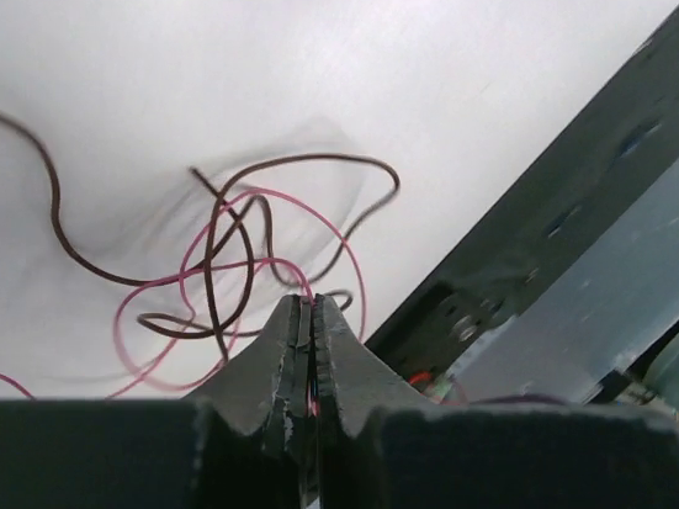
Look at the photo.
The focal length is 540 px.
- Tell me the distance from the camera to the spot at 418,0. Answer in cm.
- Looking through the camera, the spot at 418,0 is about 15.4 centimetres away.
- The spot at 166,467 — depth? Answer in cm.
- The distance between the camera and the spot at 166,467 comes out to 3.0 centimetres.
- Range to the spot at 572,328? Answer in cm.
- The distance between the lens and the spot at 572,328 is 45.8 centimetres.
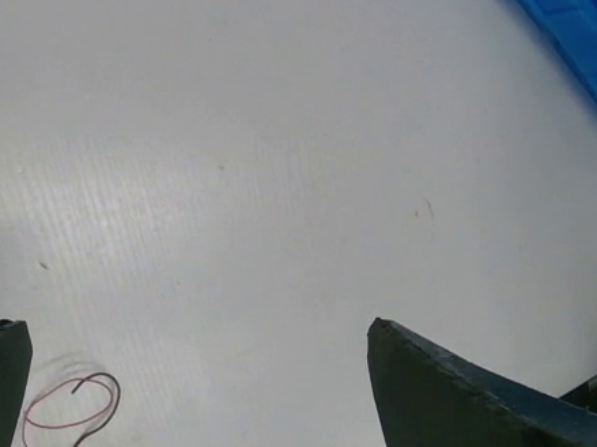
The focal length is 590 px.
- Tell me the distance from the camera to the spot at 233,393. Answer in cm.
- Looking through the camera, the spot at 233,393 is about 41.7 centimetres away.
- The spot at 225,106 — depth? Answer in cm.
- The distance between the camera and the spot at 225,106 comes out to 40.6 centimetres.
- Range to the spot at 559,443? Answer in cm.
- The distance between the lens and the spot at 559,443 is 7.7 centimetres.
